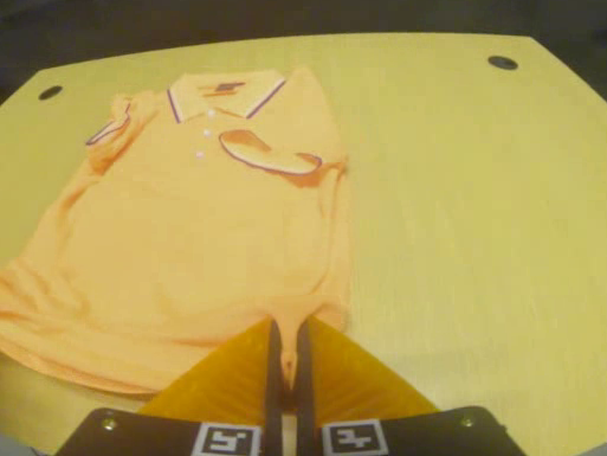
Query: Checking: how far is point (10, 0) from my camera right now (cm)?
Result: 51.4
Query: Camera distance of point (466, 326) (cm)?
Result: 26.7
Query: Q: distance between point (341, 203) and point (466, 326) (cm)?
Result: 16.9
